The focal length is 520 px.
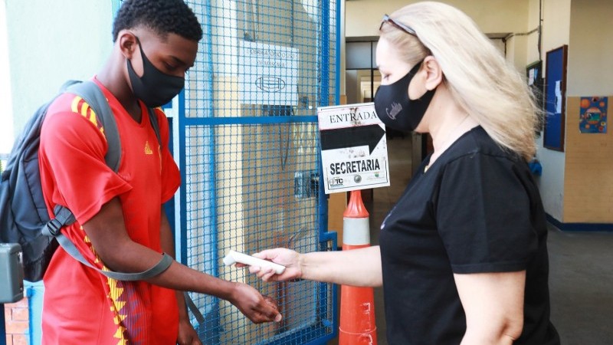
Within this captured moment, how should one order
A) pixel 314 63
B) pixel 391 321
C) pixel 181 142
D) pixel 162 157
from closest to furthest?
1. pixel 391 321
2. pixel 162 157
3. pixel 181 142
4. pixel 314 63

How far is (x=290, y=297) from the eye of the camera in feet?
10.3

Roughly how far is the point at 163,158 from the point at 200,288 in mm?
493

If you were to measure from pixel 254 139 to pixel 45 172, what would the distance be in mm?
1498

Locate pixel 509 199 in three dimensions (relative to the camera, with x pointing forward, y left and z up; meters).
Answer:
(1.16, -0.45, -0.06)

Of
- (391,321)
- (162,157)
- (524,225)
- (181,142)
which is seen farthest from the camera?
(181,142)

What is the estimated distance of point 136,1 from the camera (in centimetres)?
158

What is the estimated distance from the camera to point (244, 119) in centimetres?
262

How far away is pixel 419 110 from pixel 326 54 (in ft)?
5.91

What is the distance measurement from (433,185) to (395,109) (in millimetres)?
321

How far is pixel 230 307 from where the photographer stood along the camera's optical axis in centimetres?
285

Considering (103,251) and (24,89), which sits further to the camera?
(24,89)

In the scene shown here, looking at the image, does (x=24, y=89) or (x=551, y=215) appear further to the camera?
(x=551, y=215)

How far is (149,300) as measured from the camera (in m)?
1.66

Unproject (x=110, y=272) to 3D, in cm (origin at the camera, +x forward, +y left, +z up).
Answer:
(148, 56, -29)

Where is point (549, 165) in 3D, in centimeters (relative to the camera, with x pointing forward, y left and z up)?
(782, -368, 10)

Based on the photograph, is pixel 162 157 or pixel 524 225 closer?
pixel 524 225

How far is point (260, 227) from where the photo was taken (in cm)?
291

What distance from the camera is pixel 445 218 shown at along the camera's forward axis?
3.97 ft

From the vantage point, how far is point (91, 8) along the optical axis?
2.54 m

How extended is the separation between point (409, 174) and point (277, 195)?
12.9 meters

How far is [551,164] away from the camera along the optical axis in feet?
25.5

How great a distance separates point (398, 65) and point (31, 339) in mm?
2341
